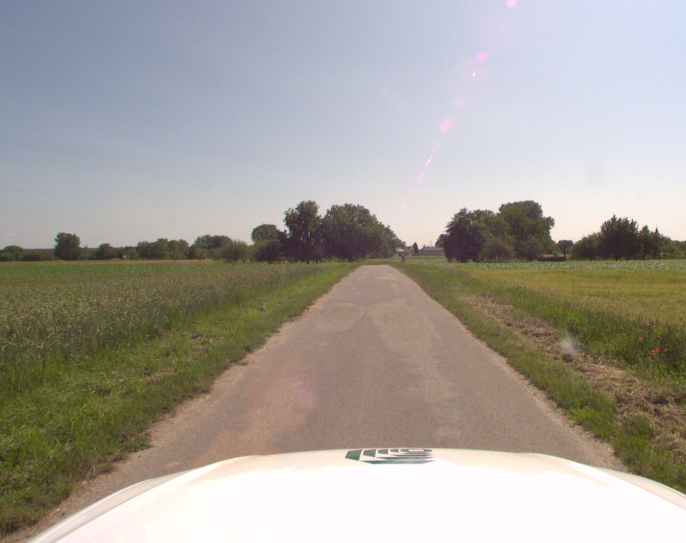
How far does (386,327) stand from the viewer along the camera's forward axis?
404 inches

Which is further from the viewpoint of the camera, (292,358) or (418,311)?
(418,311)

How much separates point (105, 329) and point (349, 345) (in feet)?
11.9

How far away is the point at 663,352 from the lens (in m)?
6.36

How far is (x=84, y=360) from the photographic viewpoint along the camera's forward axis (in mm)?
7276

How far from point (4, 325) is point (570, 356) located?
279 inches

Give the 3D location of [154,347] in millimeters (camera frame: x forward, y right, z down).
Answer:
(8199, -2770, 1106)

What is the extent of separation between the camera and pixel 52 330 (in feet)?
24.5

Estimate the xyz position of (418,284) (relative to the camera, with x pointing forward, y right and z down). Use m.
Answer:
(22.66, 3.33, 0.57)

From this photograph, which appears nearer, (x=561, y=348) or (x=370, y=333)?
(x=561, y=348)

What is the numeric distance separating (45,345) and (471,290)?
41.9ft

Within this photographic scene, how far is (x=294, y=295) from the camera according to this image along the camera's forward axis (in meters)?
16.5

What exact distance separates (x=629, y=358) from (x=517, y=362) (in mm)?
1470

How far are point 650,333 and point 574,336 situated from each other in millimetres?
1396

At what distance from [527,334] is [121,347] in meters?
6.26

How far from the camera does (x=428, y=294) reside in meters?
17.8

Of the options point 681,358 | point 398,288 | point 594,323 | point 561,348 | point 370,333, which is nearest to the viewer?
point 681,358

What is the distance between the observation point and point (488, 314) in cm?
1097

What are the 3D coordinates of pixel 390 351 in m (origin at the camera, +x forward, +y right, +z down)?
(7.82, 0.73, 1.16)

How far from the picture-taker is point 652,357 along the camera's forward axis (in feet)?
19.9

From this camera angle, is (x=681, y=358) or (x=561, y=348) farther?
(x=561, y=348)

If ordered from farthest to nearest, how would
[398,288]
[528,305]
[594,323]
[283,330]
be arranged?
[398,288] → [528,305] → [283,330] → [594,323]

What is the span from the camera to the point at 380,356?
24.5 ft
